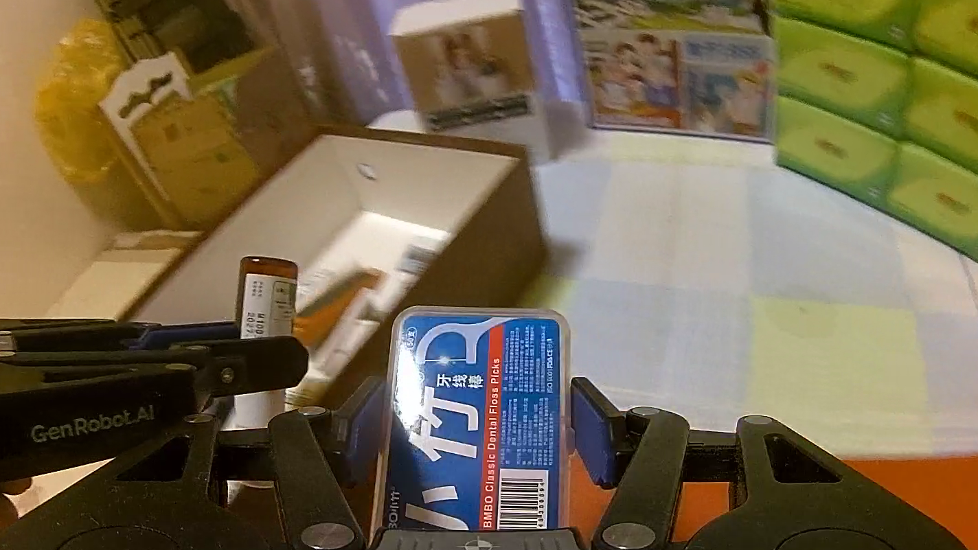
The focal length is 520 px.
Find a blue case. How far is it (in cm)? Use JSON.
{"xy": [476, 448], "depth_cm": 12.3}
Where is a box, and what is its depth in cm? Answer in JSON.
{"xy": [858, 79], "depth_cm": 32.7}
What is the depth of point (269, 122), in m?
1.146
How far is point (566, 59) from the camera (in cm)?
143.7
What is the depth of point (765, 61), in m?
0.429
